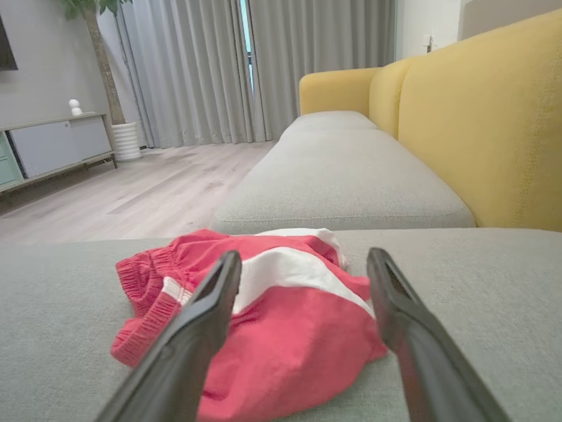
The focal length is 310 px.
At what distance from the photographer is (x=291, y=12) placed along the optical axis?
3.276 meters

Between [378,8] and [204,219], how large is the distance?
292.0cm

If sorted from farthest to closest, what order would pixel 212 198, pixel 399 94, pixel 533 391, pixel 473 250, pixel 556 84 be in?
1. pixel 212 198
2. pixel 399 94
3. pixel 556 84
4. pixel 473 250
5. pixel 533 391

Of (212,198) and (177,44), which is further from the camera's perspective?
(177,44)

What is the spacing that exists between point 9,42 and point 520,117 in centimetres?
312.8

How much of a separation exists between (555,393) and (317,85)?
275.9 centimetres

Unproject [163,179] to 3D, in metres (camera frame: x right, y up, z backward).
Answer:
(-0.889, 0.231, -2.445)

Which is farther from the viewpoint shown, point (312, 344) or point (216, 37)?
point (216, 37)

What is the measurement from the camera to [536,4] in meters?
0.928

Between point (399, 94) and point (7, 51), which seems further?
point (7, 51)

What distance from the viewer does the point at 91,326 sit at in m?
0.291

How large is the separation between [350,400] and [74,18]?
390.9cm

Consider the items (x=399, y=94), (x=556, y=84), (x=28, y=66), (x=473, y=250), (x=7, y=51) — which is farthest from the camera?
(x=28, y=66)

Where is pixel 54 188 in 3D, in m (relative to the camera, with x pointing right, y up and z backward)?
(-1.739, 0.166, -2.482)

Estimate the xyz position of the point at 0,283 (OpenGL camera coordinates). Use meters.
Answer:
(-0.354, -0.092, -0.397)

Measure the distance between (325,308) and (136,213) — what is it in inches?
69.53

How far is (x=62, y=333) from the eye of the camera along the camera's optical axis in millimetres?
286

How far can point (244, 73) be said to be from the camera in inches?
139.88

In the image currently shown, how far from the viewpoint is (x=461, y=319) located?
0.251m

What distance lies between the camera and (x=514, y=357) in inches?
8.27

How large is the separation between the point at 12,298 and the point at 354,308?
386 millimetres

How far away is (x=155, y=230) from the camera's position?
1.504 metres

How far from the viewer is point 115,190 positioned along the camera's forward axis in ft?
7.480
